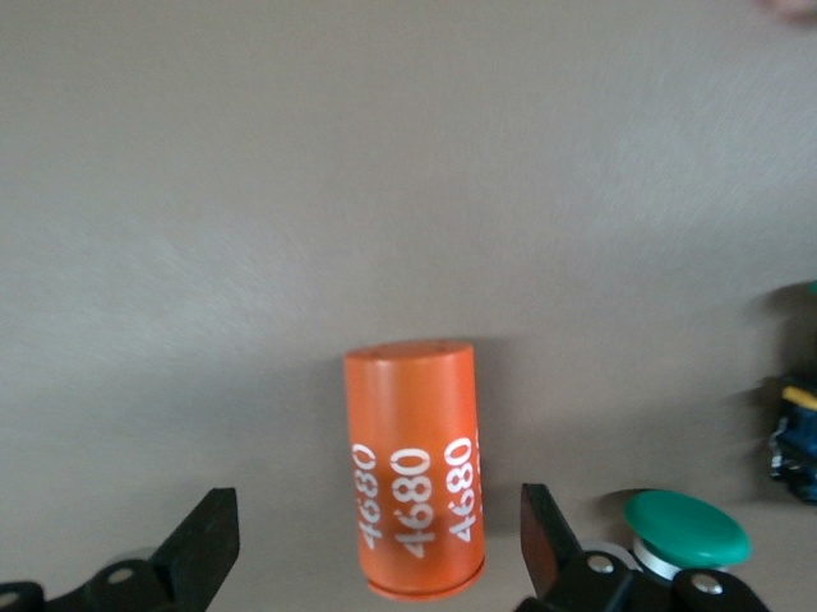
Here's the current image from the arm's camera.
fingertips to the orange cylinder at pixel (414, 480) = 0.5 inches
